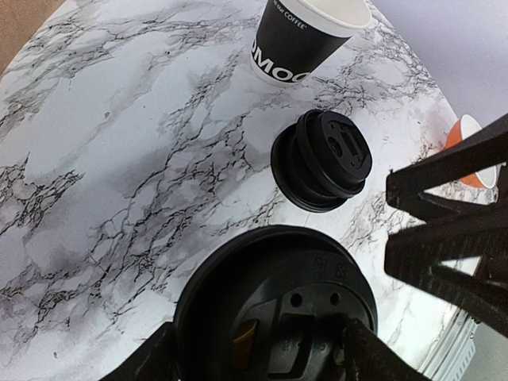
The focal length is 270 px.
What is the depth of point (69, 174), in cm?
17.5
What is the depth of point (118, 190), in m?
0.19
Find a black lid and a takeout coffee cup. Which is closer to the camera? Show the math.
Black lid: pixel (321, 159), depth ~ 21.1 cm
Takeout coffee cup: pixel (300, 32), depth ~ 18.0 cm
Comparison: 18.0 < 21.1
Answer: takeout coffee cup
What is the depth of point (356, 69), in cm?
31.7
